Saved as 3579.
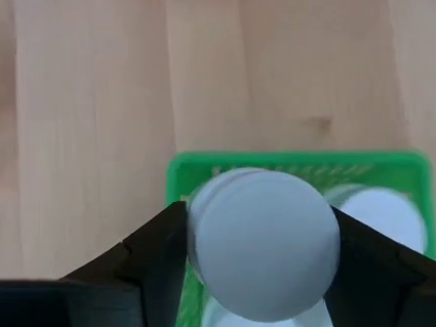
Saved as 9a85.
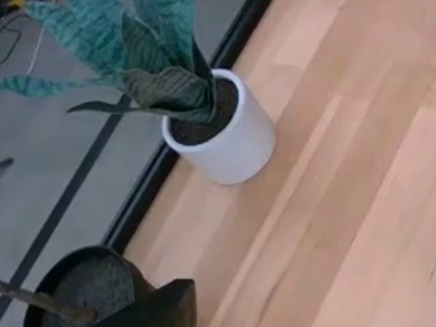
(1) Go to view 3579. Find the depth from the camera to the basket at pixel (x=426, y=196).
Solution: about 19 cm
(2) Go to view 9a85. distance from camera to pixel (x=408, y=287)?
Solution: about 38 cm
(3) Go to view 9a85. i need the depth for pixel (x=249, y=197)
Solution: about 51 cm
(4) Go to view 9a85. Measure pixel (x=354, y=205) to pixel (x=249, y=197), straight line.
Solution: about 11 cm
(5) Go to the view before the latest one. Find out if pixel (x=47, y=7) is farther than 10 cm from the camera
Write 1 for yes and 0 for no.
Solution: 1
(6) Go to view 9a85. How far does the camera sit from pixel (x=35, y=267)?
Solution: about 218 cm
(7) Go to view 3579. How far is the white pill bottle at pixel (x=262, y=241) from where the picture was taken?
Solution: about 8 cm
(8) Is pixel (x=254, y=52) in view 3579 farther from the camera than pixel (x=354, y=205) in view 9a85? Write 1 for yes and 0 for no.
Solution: 0
